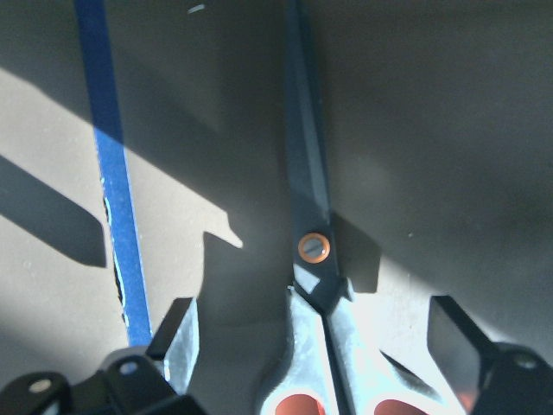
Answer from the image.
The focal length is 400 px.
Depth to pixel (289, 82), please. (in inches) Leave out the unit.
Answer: 5.1
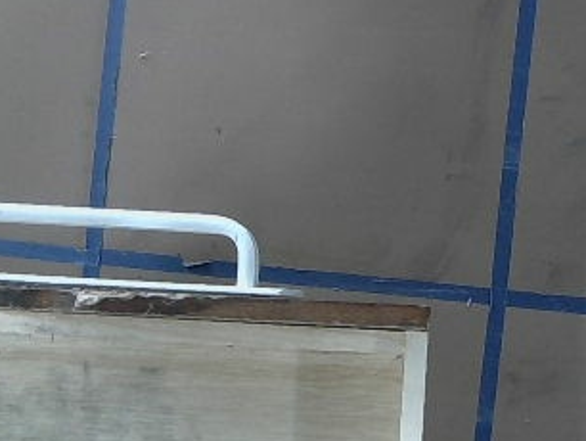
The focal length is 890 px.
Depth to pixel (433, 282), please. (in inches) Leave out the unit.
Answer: 20.4
